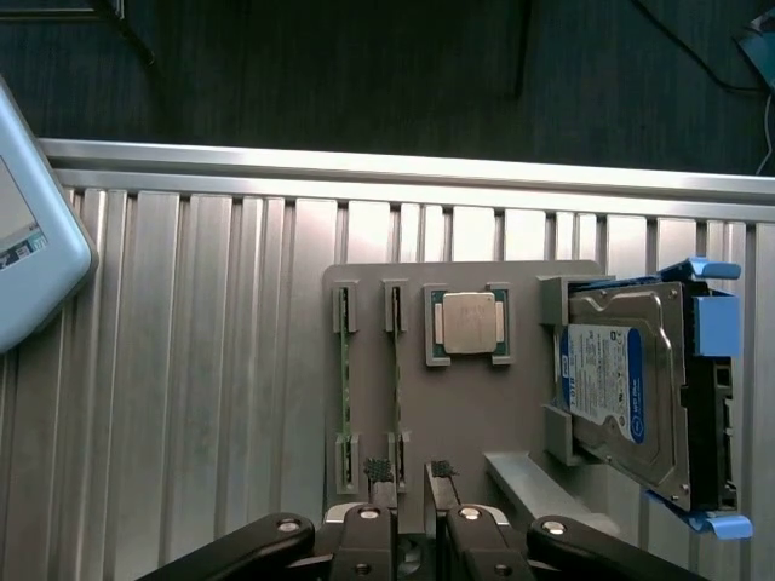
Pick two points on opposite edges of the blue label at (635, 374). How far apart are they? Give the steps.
True size ≈ 5.7 cm
Endpoints: (634, 329), (638, 442)
Size in pixels = √((638 − 634)² + (442 − 329)²) = 113 px
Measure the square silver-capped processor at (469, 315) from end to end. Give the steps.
True size ≈ 4.2 cm
Endpoints: (469, 293), (469, 352)
Size in pixels = 352 − 293 = 59 px
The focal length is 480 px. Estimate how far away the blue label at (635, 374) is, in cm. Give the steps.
Depth = focal length × true size ÷ size in pixels = 480 × 5.7 ÷ 113 = 24.2 cm
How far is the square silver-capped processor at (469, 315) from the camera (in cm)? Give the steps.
Depth = focal length × true size ÷ size in pixels = 480 × 4.2 ÷ 59 = 34.2 cm
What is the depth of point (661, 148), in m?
1.248
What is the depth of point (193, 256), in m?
0.359
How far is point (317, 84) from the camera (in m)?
1.212
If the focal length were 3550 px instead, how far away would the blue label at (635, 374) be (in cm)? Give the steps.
Depth = focal length × true size ÷ size in pixels = 3550 × 5.7 ÷ 113 = 179.1 cm
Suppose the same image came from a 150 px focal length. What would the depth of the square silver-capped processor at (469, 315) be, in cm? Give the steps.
Depth = focal length × true size ÷ size in pixels = 150 × 4.2 ÷ 59 = 10.7 cm
